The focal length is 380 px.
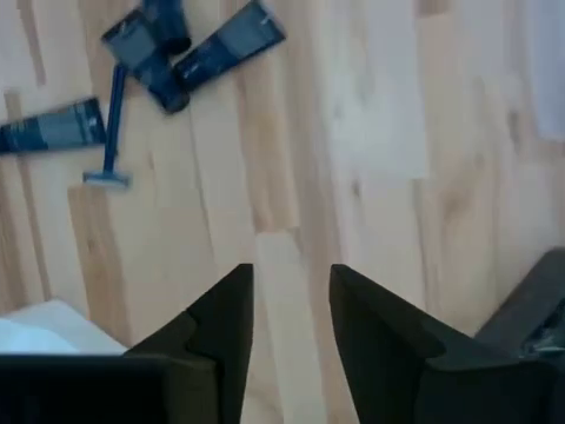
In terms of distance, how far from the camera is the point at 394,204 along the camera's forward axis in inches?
14.79

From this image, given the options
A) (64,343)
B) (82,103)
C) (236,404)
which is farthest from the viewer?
(82,103)

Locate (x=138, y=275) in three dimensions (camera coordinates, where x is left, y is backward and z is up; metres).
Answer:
(0.144, -0.370, -0.063)

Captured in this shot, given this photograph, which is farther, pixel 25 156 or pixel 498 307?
pixel 498 307

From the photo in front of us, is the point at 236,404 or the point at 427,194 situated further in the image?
the point at 427,194

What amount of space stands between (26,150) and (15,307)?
6.31 inches

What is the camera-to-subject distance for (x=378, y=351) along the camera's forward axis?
0.073 m

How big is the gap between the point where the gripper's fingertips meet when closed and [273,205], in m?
0.263

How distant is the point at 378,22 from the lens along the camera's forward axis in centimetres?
36.2

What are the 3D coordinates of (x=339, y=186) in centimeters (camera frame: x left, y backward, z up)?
(-5.4, -37.2, 2.4)

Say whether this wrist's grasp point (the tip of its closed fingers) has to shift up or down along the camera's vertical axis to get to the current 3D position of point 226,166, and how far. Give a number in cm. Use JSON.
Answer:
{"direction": "up", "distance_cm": 6.3}

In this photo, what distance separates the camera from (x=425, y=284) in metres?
0.383

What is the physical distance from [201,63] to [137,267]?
204mm

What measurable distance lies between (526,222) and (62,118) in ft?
1.484

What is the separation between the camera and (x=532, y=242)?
0.384 metres

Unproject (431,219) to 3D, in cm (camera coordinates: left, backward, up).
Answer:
(-14.3, -37.8, -0.7)

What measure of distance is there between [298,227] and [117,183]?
0.594ft

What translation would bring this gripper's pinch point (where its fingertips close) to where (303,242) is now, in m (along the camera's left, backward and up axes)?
(-0.017, -0.265, -0.010)

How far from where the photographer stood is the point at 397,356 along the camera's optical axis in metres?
0.066

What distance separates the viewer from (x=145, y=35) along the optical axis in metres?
0.339

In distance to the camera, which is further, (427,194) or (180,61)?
(427,194)

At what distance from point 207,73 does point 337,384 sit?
32.6 cm

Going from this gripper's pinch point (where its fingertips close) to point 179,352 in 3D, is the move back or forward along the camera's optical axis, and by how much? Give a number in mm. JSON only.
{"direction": "back", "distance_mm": 51}

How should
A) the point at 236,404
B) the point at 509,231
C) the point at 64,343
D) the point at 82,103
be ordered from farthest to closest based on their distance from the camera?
the point at 509,231
the point at 82,103
the point at 64,343
the point at 236,404

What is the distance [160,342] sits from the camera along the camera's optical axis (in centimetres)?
6.2

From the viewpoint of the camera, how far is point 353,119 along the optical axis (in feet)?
1.207

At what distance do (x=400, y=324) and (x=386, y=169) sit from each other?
0.318 m
